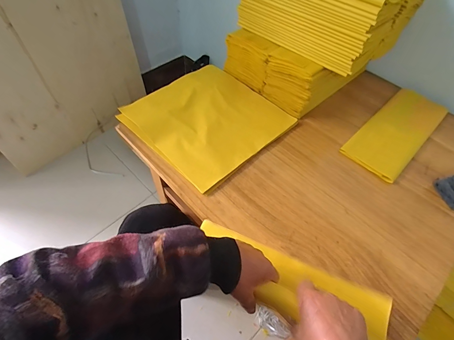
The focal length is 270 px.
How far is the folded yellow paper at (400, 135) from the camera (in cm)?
63.9
